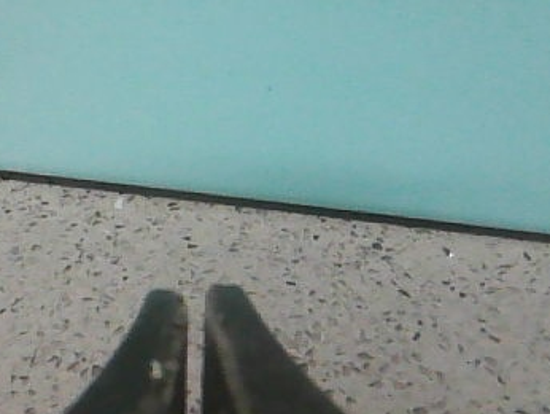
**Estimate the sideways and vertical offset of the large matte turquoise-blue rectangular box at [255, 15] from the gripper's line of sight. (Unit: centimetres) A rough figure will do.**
right: 2cm, then up: 4cm

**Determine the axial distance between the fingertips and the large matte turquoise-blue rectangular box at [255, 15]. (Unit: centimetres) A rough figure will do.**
approx. 8cm

